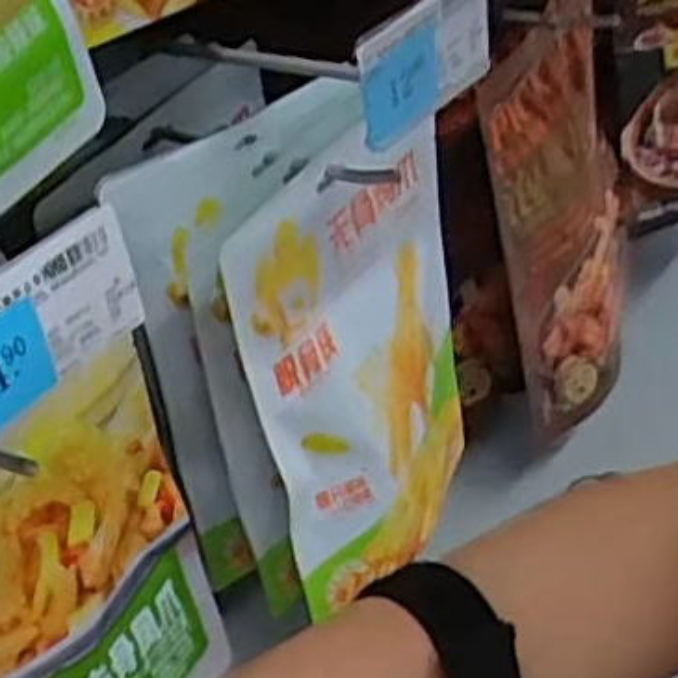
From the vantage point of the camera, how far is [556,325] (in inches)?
26.54

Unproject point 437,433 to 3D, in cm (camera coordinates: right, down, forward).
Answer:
(5.5, 5.3, 61.6)

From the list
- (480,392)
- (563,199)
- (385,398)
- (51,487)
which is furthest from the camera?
(480,392)

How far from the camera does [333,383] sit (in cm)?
50.8

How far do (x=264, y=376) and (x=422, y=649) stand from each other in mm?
201

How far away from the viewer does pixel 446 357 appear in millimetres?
608

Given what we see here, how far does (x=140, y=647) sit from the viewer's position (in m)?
0.492

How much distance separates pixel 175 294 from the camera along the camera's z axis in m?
0.482

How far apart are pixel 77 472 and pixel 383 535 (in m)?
0.194

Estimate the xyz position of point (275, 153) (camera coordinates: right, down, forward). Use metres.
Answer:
(-0.029, -0.084, 0.503)

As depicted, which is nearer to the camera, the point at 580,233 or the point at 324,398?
the point at 324,398

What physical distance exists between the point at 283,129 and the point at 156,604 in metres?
0.226

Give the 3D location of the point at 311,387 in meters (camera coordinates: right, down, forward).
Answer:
(-0.013, 0.022, 0.496)

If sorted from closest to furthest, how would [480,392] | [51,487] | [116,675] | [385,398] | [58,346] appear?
[58,346] < [51,487] < [116,675] < [385,398] < [480,392]

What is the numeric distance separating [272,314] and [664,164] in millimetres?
415

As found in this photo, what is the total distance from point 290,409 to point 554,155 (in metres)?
0.219

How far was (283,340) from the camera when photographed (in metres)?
0.477

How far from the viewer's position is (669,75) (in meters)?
0.748

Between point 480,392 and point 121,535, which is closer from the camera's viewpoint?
point 121,535

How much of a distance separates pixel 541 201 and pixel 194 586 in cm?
27.8

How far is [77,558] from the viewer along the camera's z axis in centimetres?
43.9

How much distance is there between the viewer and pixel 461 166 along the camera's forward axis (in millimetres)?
589

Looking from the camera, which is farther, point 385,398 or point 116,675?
point 385,398
